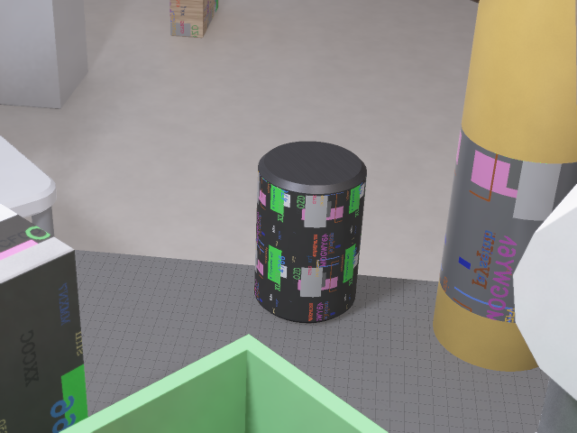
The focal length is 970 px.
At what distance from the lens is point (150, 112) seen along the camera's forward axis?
104.01 inches

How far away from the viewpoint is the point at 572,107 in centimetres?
55.0

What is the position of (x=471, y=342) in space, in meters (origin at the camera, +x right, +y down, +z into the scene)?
(0.122, 0.083, 0.643)

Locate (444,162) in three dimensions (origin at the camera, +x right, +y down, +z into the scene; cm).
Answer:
(39.5, -13.6, 245.1)

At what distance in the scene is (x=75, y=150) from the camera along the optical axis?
242.6 centimetres

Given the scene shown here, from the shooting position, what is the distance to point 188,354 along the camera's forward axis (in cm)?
64.6

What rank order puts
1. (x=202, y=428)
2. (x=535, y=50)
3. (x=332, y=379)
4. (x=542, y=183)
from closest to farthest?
(x=202, y=428) < (x=535, y=50) < (x=542, y=183) < (x=332, y=379)

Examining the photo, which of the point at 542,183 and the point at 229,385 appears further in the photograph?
the point at 542,183

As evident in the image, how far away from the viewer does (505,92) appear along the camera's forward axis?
55.7 cm

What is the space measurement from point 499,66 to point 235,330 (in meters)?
0.26

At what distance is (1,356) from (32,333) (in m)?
0.02

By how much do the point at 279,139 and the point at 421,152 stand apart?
37.0cm

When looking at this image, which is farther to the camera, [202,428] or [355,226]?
[355,226]

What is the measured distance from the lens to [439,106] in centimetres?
275.7

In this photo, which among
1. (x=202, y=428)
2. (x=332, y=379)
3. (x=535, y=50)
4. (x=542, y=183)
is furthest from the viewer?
(x=332, y=379)

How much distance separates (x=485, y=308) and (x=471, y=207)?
0.07 meters

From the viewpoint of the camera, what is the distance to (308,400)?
43.7 cm

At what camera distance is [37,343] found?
1.465 feet

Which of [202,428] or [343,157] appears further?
[343,157]

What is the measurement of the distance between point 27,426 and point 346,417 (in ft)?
0.51

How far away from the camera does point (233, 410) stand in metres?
0.47

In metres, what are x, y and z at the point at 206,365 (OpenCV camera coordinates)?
(-0.038, 0.069, 0.449)

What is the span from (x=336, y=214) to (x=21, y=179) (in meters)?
0.80
